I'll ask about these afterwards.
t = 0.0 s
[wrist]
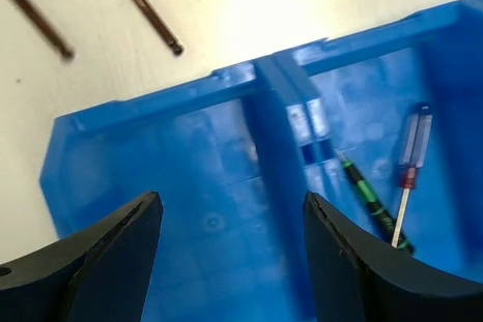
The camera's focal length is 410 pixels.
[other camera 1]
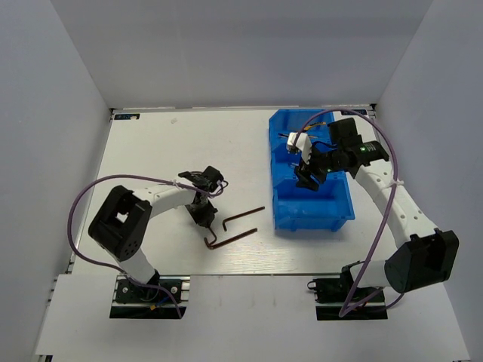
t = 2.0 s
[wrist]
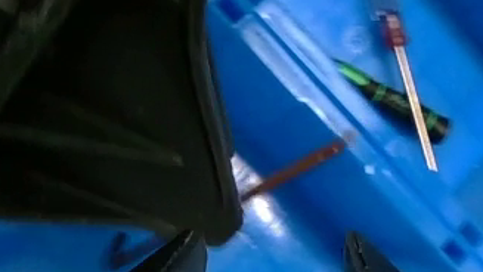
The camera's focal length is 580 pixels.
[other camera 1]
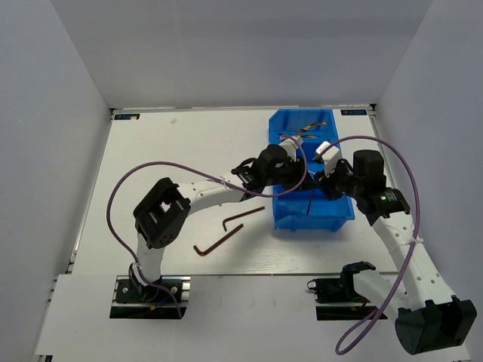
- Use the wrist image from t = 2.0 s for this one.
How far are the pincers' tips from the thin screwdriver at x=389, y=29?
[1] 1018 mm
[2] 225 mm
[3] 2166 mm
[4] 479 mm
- 2
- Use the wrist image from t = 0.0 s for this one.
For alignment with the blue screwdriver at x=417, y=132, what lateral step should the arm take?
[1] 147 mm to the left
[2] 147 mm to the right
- 2
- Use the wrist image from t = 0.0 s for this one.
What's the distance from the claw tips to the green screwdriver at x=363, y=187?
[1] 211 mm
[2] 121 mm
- 1
